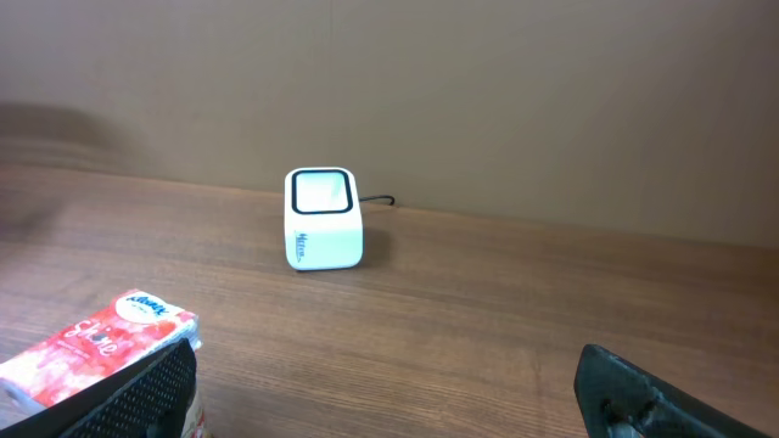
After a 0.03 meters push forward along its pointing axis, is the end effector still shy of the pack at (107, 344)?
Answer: yes
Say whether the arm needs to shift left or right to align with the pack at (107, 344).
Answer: left
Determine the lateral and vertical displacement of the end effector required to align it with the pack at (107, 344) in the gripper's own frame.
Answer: left by 0.140 meters / down by 0.069 meters
